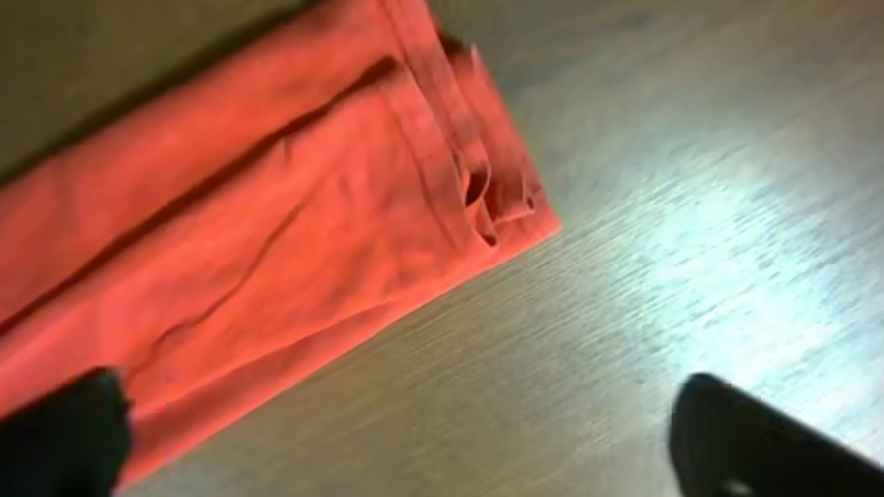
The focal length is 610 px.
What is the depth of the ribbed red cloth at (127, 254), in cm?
26.9
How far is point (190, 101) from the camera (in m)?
0.25
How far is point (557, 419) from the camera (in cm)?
29.7
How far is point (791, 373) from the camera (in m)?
0.30
